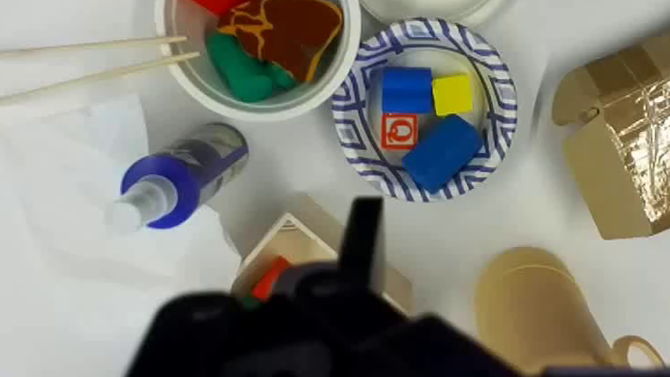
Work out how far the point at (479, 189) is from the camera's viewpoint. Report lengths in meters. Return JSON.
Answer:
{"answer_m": 0.581}
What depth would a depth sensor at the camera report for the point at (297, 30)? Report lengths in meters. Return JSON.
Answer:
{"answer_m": 0.509}
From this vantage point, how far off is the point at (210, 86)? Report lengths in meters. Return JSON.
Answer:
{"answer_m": 0.545}
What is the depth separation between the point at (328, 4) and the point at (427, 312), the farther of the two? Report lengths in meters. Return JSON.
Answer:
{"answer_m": 0.090}
